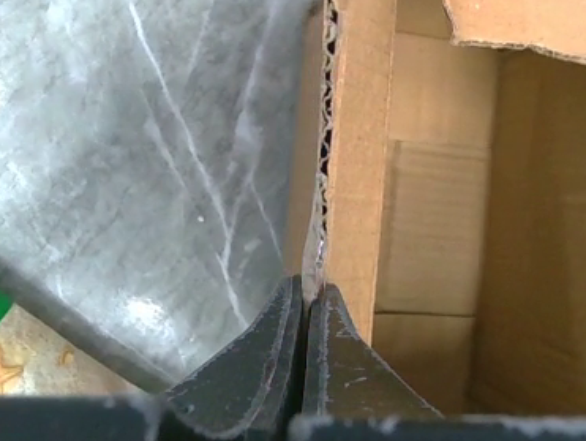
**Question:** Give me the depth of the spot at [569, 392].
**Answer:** 243 mm

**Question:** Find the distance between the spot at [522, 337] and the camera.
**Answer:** 267 mm

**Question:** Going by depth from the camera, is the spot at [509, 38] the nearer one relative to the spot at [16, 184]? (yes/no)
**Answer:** yes

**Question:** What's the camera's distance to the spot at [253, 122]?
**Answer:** 301 mm

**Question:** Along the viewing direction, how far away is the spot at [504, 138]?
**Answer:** 274 mm

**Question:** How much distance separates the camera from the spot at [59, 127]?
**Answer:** 270 mm

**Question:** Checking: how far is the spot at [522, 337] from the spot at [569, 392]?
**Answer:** 32 mm

